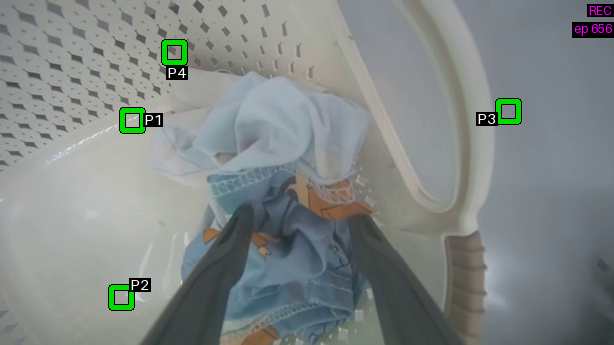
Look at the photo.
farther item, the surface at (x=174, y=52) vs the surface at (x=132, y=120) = The surface at (x=132, y=120).
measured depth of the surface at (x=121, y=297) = 18.6 centimetres.
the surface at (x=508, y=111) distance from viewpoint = 25.6 centimetres.
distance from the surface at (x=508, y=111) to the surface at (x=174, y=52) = 32.2 centimetres.
